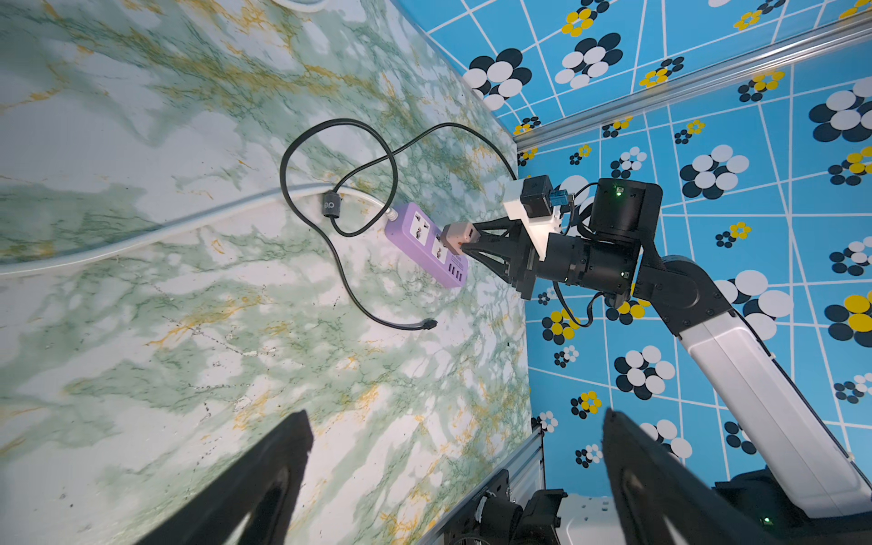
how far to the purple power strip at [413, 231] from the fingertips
12.5 in
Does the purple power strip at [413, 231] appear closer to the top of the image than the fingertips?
yes
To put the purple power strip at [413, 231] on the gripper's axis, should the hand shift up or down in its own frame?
down
